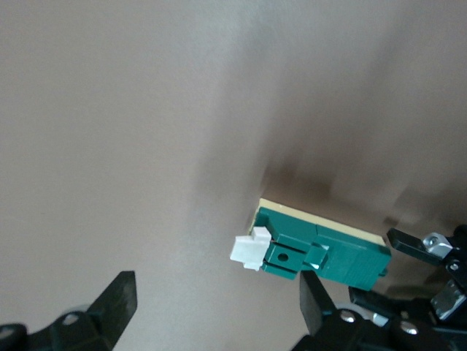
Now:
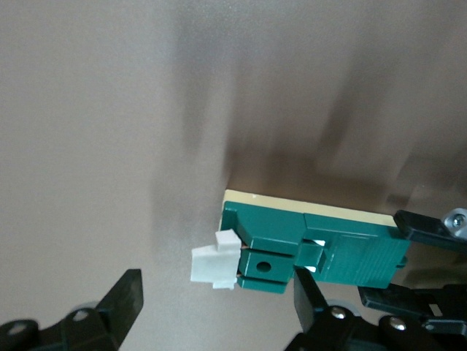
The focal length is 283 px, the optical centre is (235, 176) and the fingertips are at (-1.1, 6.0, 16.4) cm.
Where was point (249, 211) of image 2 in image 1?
[277, 216]
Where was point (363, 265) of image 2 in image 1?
[354, 269]
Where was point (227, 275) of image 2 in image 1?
[256, 259]
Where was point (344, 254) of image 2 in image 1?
[341, 259]
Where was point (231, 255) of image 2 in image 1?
[263, 245]
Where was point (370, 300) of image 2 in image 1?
[356, 298]
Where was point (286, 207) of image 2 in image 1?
[304, 218]
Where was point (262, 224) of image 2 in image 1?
[286, 226]
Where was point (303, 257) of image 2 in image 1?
[311, 256]
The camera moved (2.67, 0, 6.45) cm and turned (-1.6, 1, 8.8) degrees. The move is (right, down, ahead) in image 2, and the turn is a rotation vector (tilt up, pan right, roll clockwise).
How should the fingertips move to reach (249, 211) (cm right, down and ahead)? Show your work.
Match in image 1: (277, 216)
Lens distortion: small
With the camera's turn undone = (277, 216) rotated by (1.6, -1, -8.8) degrees = (277, 201)
Shift in x = 277 - 249 = 28 px
Pixels from centre = 277 - 235 = 42 px
Depth = (focal length · move right - pixels from centre · move ahead) / shift = (283 · 2.67 - 42 · 6.45) / 28 = (755.61 - 270.9) / 28 = 484.71 / 28 = 17.3 cm
Right of the camera = (x - centre x) · depth / focal length = (249 - 235) · 17.3 / 283 = 0.9 cm
Down from the camera = (y - centre y) · depth / focal length = (211 - 176) · 17.3 / 283 = 2.1 cm
From the fingertips = (right, down, depth) - fingertips = (0.9, 2.1, 17.3) - (-1.1, 6.0, 16.4) = (2.0, -3.9, 0.9) cm
If I closed now, would that point be between the fingertips? no
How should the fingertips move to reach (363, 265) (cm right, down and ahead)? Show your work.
Match in image 1: (354, 269)
Lens distortion: small
With the camera's turn undone = (354, 269) rotated by (1.6, -1, -8.8) degrees = (359, 241)
Shift in y = 241 - 265 = -24 px
Pixels from centre = 241 - 176 = 65 px
Depth = (focal length · move down - pixels from centre · move ahead) / shift = (283 · 0 - 65 · 6.45) / (-24) = (0 - 419.25) / (-24) = -419.25 / (-24) = 17.5 cm
Right of the camera = (x - centre x) · depth / focal length = (363 - 235) · 17.5 / 283 = 7.9 cm
Down from the camera = (y - centre y) · depth / focal length = (265 - 176) · 17.5 / 283 = 5.5 cm
From the fingertips = (right, down, depth) - fingertips = (7.9, 5.5, 17.5) - (-1.1, 6.0, 16.4) = (9.0, -0.5, 1.1) cm
If I closed now, would that point be between the fingertips? no
